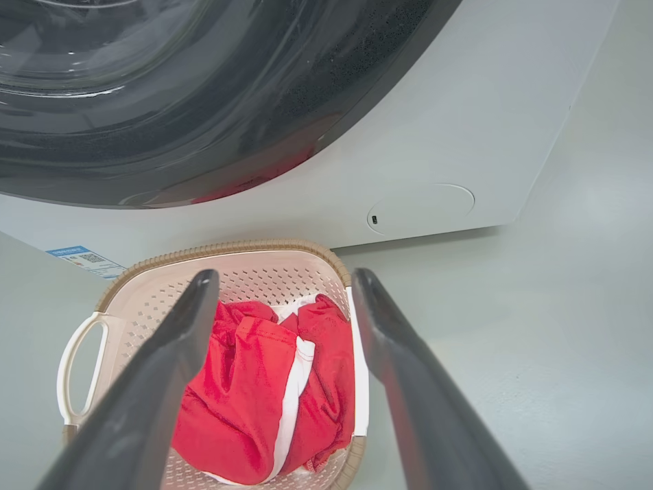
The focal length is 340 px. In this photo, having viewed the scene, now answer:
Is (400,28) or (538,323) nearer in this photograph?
(400,28)

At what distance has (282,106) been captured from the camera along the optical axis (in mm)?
229

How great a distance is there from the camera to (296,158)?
0.27m

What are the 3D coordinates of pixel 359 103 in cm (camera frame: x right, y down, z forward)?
(2.0, -9.1, 23.0)

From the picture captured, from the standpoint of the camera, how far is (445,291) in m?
0.41

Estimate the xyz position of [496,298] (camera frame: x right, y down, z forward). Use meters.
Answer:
(0.186, 0.059, 0.388)

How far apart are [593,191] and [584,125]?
10.3 cm

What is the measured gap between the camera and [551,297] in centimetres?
37.2

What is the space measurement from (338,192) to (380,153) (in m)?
0.06

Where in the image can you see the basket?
(242,247)

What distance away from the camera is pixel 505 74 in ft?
0.82

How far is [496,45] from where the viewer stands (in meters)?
0.23

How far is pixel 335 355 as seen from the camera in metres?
0.30

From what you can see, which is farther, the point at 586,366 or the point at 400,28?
the point at 586,366

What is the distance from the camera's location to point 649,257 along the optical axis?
0.36 meters

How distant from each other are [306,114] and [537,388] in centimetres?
32.8

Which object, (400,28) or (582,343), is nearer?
(400,28)

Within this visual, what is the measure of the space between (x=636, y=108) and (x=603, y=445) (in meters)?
0.41
